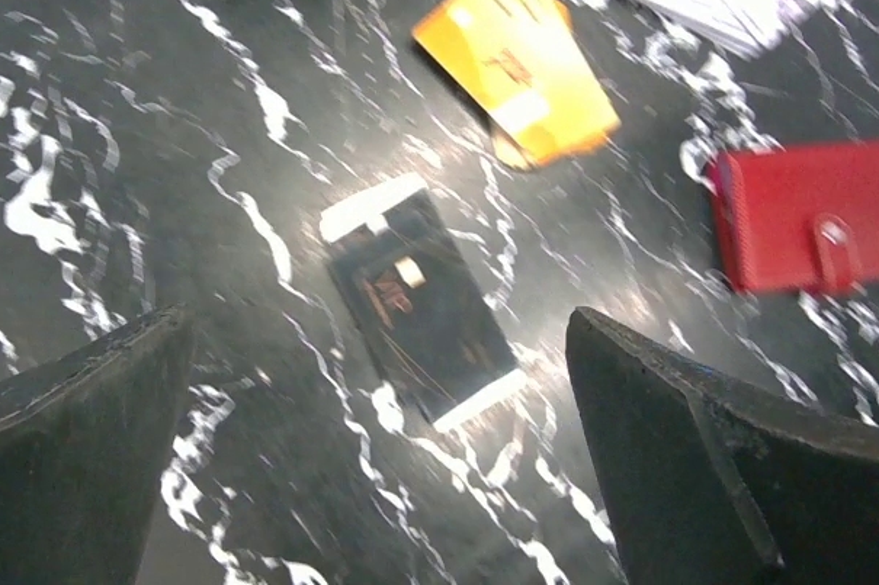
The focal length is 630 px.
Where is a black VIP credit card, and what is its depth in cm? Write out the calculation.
Position in the image: (404, 280)
Opposite edges: (370, 218), (474, 413)
Size in the image = sqrt((474 - 370)^2 + (413 - 218)^2) = 221 px
Actual size: about 11.1 cm
Depth = focal length * actual size / size in the image = 630 * 11.1 / 221 = 31.6 cm
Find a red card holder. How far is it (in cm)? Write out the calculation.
Position in the image: (815, 215)
Opposite edges: (808, 145), (822, 292)
Size in the image = sqrt((822 - 808)^2 + (292 - 145)^2) = 148 px
Actual size: about 8.0 cm
Depth = focal length * actual size / size in the image = 630 * 8.0 / 148 = 34.1 cm
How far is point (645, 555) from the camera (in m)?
0.105
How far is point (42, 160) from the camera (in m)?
0.307
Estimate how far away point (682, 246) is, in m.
0.341
